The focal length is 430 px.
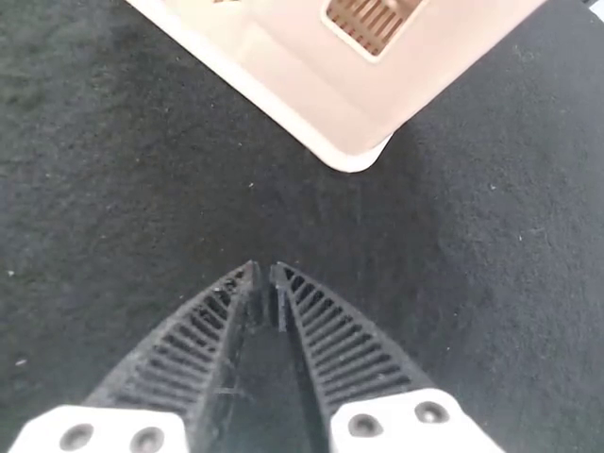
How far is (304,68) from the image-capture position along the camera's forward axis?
165 mm

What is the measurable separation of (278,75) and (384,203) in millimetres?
72

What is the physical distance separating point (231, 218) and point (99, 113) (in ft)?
0.207

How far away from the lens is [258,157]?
17.8 cm

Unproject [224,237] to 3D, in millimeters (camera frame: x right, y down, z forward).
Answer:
(-27, 6, 162)

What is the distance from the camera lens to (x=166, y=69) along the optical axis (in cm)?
17.8

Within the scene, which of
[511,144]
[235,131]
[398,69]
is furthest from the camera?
[511,144]

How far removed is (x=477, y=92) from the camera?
0.792 feet

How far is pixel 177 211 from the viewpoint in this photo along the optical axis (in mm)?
159

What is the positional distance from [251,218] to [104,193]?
0.054 m

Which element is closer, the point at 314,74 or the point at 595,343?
the point at 314,74

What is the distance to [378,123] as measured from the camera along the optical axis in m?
0.168

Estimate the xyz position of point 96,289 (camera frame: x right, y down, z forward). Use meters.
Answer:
(-0.066, 0.023, 0.142)

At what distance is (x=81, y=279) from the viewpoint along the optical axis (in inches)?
5.57

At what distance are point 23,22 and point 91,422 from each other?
0.159 metres

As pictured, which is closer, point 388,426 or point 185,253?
point 388,426

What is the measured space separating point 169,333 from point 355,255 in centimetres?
9.6

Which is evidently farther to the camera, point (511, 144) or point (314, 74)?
point (511, 144)

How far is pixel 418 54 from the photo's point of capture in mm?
134

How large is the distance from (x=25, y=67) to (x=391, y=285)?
0.539 ft

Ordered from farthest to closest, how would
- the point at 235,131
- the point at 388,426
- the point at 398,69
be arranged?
the point at 235,131 → the point at 398,69 → the point at 388,426

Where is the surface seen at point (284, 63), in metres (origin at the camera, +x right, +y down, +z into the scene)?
(-0.005, -0.061, 0.168)

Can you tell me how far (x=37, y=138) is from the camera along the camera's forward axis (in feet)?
0.499
